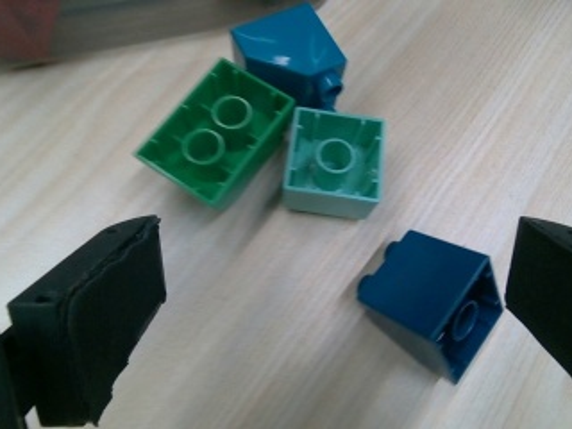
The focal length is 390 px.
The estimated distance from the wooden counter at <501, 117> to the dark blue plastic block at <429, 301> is 4.0 inches.
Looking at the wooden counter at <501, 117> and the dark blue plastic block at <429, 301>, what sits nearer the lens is the dark blue plastic block.
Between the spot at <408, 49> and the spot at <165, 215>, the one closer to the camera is the spot at <165, 215>.
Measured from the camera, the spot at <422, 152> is 6.2 inches away.
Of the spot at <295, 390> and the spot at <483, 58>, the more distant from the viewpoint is the spot at <483, 58>.
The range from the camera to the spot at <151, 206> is 5.7 inches.
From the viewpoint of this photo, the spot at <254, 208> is 5.8 inches away.
